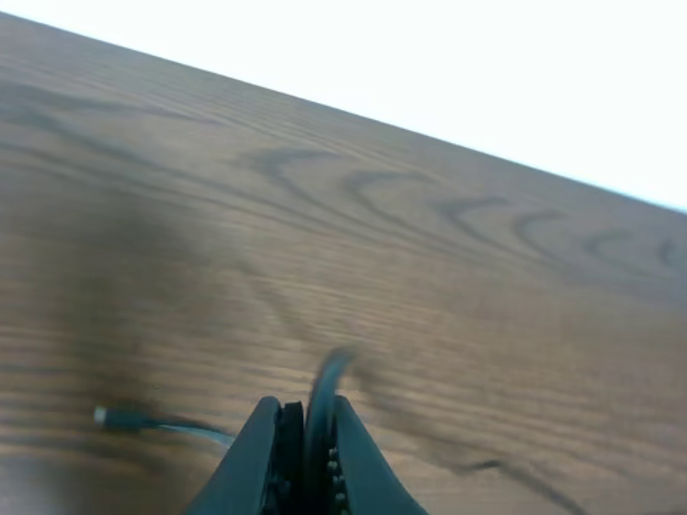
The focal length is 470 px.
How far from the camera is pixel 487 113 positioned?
20.24 inches

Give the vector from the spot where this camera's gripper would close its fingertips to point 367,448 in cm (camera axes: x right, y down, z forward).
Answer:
(1.3, -0.5, -2.5)

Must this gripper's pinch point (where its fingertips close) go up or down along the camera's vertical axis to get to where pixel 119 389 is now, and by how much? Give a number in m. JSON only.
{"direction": "down", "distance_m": 0.049}

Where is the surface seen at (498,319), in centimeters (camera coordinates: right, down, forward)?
(14.4, 5.8, 44.8)

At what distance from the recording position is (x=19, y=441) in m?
0.243

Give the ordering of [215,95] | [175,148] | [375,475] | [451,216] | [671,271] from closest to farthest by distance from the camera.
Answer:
1. [375,475]
2. [175,148]
3. [215,95]
4. [451,216]
5. [671,271]

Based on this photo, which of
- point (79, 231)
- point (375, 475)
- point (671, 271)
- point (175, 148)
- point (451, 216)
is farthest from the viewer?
point (671, 271)

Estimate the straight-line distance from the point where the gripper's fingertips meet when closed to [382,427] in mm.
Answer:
269

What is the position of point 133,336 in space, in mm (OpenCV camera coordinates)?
(-139, 53, 296)

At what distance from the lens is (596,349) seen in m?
0.488

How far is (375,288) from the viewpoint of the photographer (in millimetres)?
402

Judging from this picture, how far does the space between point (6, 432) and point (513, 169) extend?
0.552m

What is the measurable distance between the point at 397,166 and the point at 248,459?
1.462 feet

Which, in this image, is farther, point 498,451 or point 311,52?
point 311,52

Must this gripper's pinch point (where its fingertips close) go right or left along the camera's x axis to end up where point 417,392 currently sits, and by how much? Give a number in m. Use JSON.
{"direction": "right", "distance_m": 0.066}

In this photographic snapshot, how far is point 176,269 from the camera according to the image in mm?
331

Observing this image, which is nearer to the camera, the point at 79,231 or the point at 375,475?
the point at 375,475

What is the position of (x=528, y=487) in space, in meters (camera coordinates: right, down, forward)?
(0.145, 0.181, 0.377)

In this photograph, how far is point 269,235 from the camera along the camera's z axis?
380mm

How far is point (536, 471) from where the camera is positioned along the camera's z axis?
387mm

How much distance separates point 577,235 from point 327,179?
0.320 m

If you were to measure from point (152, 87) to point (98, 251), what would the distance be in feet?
0.556

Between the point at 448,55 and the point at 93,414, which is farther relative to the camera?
the point at 448,55

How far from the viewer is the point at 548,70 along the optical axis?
1.546ft

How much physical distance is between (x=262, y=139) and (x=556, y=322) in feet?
1.111

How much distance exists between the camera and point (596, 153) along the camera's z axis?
58.5cm

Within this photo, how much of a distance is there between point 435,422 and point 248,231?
8.31 inches
